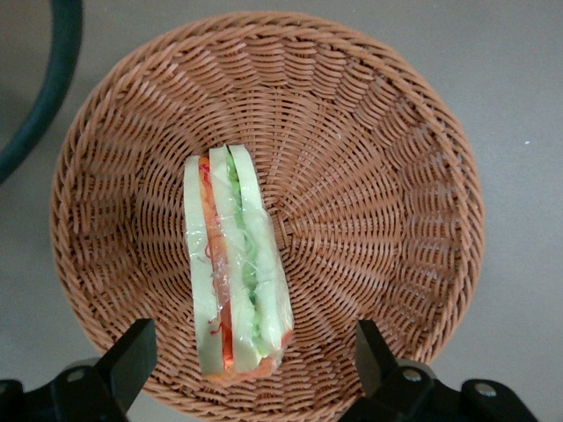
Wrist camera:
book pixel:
can't see any book
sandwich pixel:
(234, 264)
